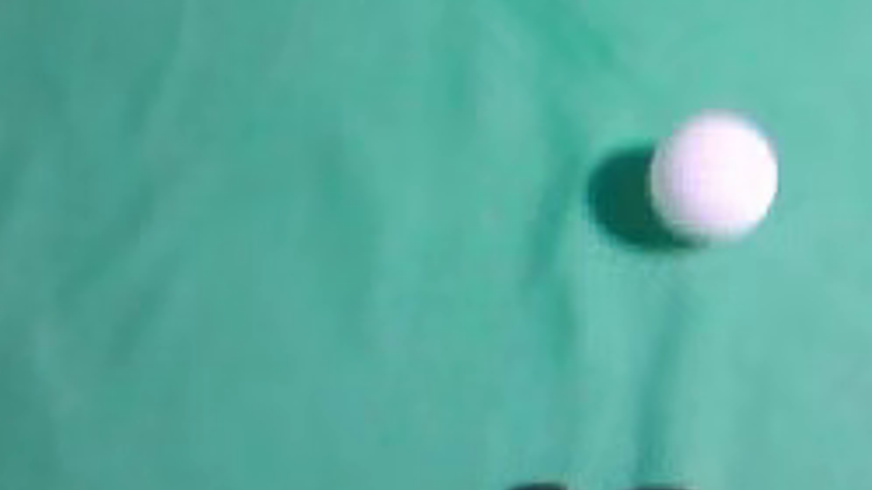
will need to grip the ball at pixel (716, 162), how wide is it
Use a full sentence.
For the ball at pixel (716, 162), the width is 1.6 inches.
